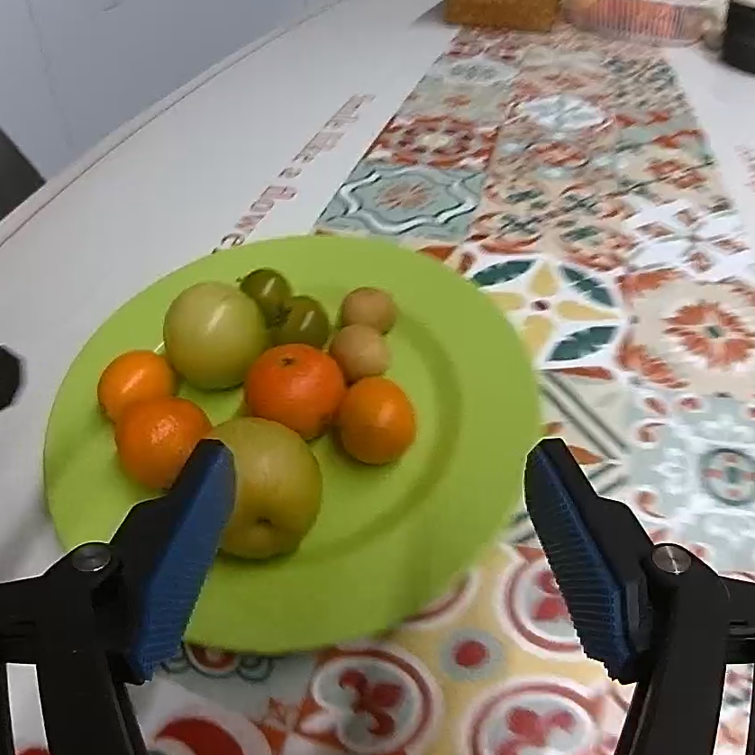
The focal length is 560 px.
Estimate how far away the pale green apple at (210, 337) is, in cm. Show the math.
Real size ~ 4.8 cm
Opposite edges: (178, 377), (247, 294)
Size in the image = sqrt((247 - 178)**2 + (377 - 294)**2) = 108 px
Distance = focal length * real size / size in the image = 560 * 4.8 / 108 = 24.9 cm
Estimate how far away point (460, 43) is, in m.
0.657
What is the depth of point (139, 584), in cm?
7.1
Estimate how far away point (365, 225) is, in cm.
35.1
